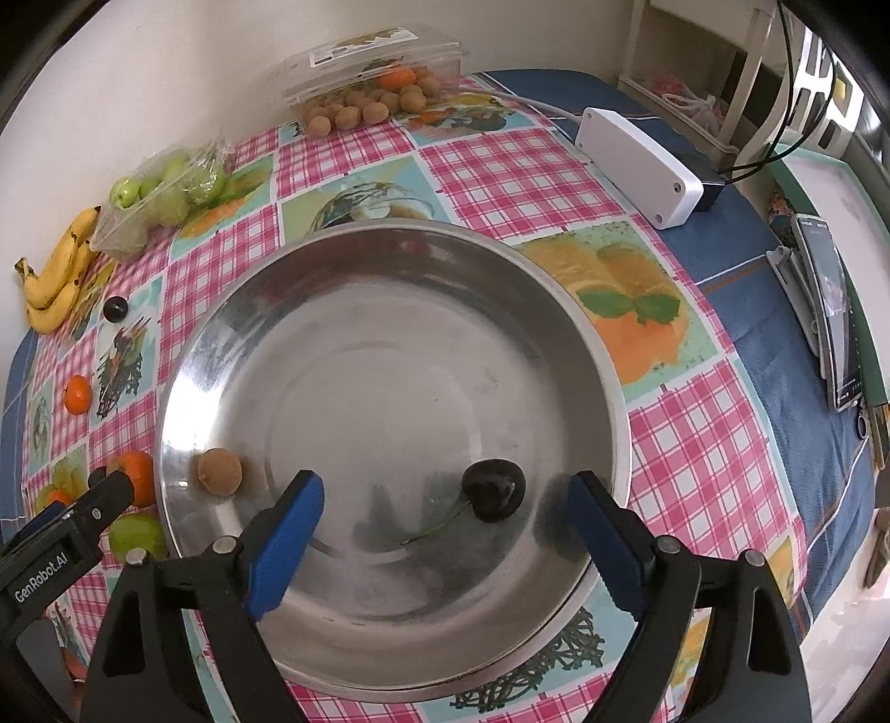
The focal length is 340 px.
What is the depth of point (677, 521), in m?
0.135
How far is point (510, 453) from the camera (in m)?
0.157
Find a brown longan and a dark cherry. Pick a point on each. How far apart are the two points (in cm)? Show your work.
Brown longan: pixel (220, 471), depth ≈ 14.3 cm
Dark cherry: pixel (494, 490), depth ≈ 13.4 cm
Offset across the image ≈ 13.5 cm
Depth offset = 14.3 - 13.4 = 0.9 cm
Straight-line distance = √(offset across the image² + depth offset²) = √(13.5² + 0.9²) = 13.5 cm
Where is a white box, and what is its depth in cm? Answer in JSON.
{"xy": [640, 167], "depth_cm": 18.4}
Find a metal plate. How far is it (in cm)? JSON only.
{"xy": [390, 267], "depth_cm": 18.3}
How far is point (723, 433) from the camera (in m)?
0.146
